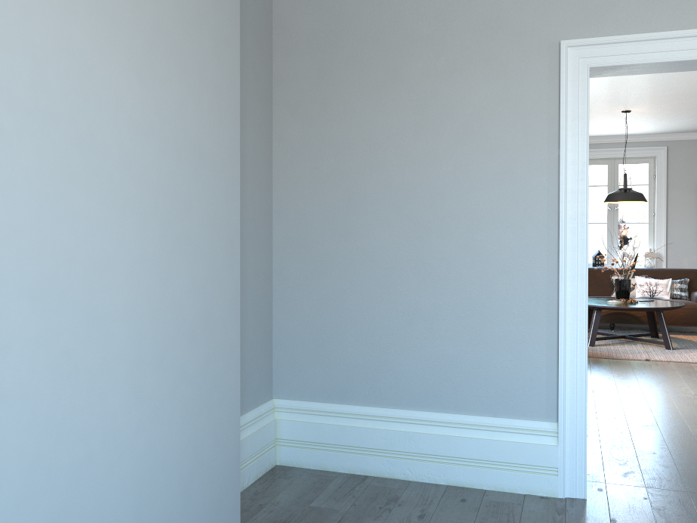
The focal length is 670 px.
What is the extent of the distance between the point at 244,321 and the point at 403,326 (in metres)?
0.83

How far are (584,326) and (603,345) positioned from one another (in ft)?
15.9

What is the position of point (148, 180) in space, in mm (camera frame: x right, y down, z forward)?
(-650, -264, 2174)

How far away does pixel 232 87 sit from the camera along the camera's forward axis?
8.84 feet

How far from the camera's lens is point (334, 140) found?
3.60 m

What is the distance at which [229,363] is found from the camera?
271 cm

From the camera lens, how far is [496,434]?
336 centimetres

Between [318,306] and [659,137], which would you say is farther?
[659,137]

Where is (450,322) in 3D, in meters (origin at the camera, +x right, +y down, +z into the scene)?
(0.52, 0.31, 3.44)

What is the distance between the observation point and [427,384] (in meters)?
3.49

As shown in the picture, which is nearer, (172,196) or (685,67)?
(172,196)

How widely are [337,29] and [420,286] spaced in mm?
1445

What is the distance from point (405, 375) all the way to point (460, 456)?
0.49m

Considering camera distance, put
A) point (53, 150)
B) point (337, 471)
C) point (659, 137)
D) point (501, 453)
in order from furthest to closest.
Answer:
point (659, 137)
point (337, 471)
point (501, 453)
point (53, 150)

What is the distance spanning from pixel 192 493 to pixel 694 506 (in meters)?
2.31

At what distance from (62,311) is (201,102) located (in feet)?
3.28

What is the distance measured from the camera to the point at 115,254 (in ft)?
6.65

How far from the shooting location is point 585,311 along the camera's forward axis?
3.21m

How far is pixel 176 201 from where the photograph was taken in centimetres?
233

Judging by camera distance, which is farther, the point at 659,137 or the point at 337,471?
the point at 659,137

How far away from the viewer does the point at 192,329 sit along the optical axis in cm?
245

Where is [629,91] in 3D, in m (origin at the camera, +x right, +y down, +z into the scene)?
(2.85, -1.73, 6.75)

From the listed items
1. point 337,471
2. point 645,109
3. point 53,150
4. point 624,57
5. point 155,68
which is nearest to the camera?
point 53,150
